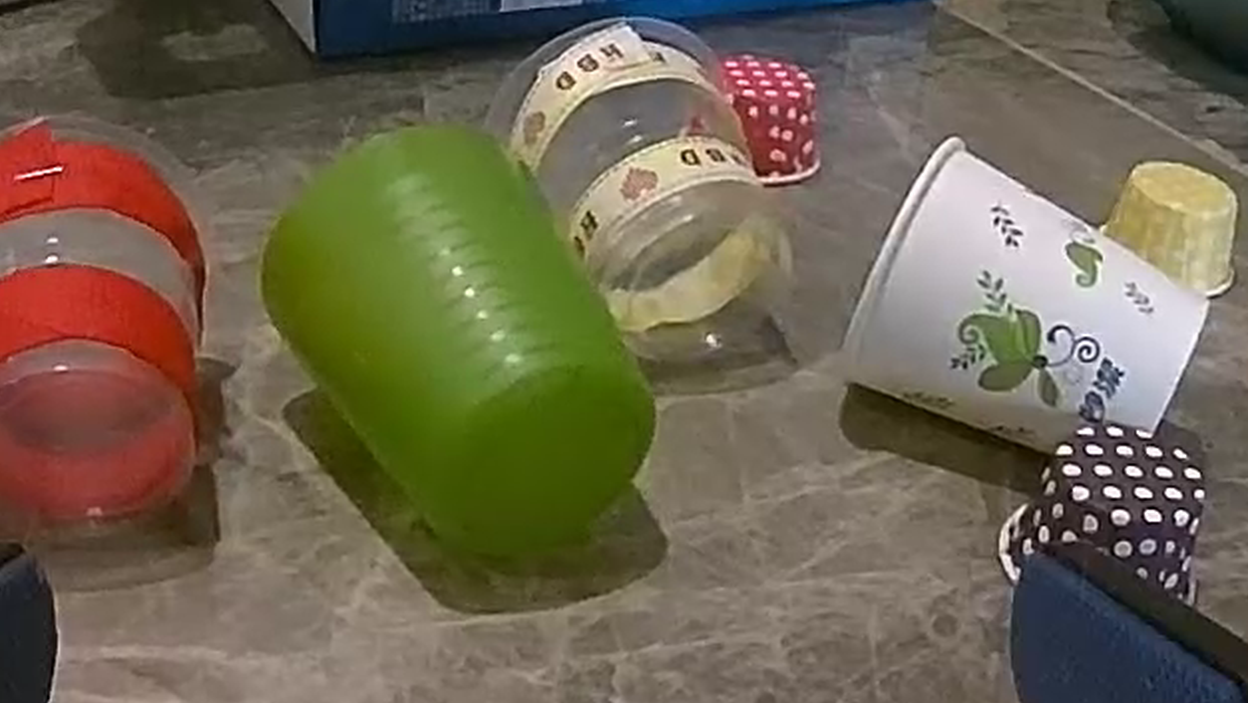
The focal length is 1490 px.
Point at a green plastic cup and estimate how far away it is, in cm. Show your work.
Position in the image: (424, 281)
Opposite edges: (336, 158), (592, 526)
Apparent size = √((592 - 336)² + (526 - 158)²) = 448 px
Physical size ≈ 10.1 cm
Depth = focal length · physical size / apparent size = 1490 · 10.1 / 448 = 33.6 cm
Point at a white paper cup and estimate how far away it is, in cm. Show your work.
Position in the image: (1000, 317)
Opposite edges: (975, 425), (1079, 217)
Apparent size = √((1079 - 975)² + (425 - 217)²) = 233 px
Physical size ≈ 5.8 cm
Depth = focal length · physical size / apparent size = 1490 · 5.8 / 233 = 37.1 cm
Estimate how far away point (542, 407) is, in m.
0.303
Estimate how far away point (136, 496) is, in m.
0.313
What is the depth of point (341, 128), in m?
0.514
